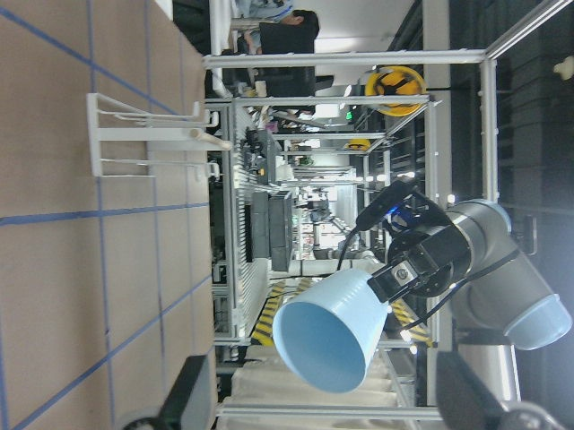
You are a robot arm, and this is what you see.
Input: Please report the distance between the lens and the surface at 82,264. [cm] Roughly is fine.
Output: I'd estimate 48 centimetres.
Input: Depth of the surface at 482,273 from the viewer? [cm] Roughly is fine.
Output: 47 centimetres, roughly.
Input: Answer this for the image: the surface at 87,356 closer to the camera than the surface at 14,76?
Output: no
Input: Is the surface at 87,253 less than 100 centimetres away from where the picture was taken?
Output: yes
